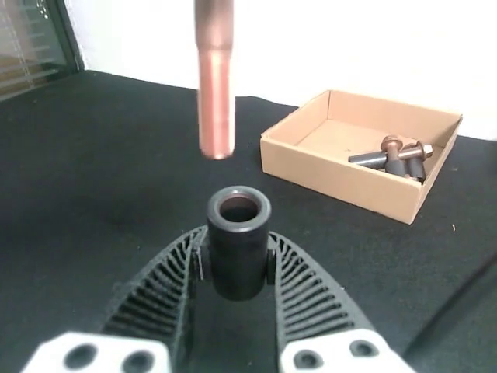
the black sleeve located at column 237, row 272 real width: 24 millimetres
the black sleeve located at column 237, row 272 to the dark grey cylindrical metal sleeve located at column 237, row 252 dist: 10 millimetres
